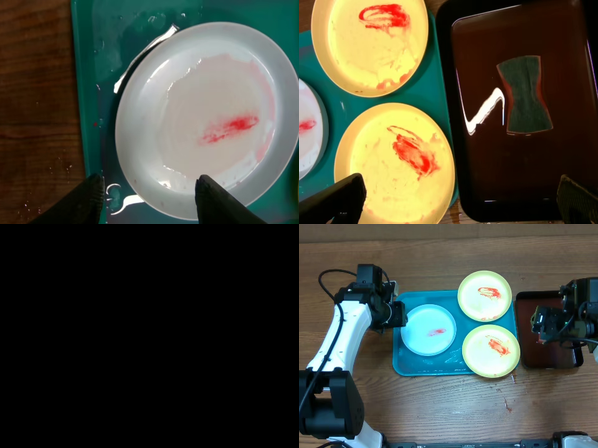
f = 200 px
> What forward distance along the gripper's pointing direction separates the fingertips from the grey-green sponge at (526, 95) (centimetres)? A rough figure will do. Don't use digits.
Seventeen centimetres.
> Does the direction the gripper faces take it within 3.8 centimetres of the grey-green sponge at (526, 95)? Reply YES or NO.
NO.
